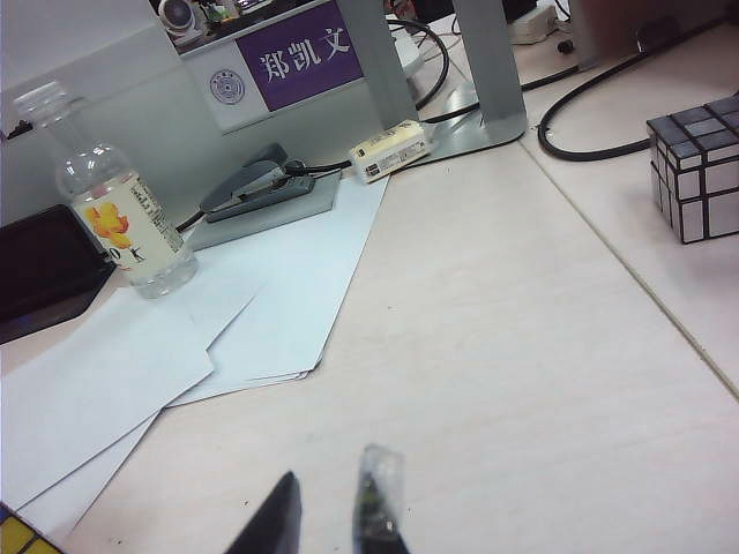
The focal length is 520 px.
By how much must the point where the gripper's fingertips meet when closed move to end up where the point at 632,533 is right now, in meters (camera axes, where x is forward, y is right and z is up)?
(0.109, 0.108, -0.063)

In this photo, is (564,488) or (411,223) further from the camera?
(411,223)

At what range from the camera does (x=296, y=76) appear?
1.916ft

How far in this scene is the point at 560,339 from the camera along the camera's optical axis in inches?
11.68

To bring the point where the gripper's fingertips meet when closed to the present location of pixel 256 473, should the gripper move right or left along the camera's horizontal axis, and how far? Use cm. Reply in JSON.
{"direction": "left", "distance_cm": 5.8}

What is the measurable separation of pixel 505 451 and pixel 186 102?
519 mm

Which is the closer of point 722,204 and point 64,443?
point 722,204

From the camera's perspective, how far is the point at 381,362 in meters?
0.33

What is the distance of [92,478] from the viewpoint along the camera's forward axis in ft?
1.12

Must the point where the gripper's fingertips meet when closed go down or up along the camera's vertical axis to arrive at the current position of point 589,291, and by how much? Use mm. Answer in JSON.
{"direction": "up", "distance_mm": 27}

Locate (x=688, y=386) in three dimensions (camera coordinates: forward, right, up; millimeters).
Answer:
(247, 146, -52)

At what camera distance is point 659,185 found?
34.7 centimetres

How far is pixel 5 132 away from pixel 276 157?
0.47 meters

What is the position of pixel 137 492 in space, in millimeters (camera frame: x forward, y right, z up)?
(317, -143, -131)

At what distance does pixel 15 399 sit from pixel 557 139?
54.5 centimetres

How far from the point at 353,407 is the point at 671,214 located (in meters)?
0.23

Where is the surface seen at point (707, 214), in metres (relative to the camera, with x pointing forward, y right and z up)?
(0.312, 0.196, 0.036)

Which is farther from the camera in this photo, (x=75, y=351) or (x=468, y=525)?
(x=75, y=351)

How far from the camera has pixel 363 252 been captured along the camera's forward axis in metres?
0.46

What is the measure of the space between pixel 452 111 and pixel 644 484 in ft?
1.72

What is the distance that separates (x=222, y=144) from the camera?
0.62 metres

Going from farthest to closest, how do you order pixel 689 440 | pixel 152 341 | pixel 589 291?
pixel 152 341
pixel 589 291
pixel 689 440

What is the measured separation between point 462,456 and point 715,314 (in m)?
0.15

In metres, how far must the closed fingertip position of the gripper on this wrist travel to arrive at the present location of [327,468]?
0.20

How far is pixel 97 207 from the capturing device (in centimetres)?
47.1

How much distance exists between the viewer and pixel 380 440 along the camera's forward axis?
28.4 centimetres

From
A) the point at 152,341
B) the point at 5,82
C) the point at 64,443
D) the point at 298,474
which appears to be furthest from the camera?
the point at 5,82
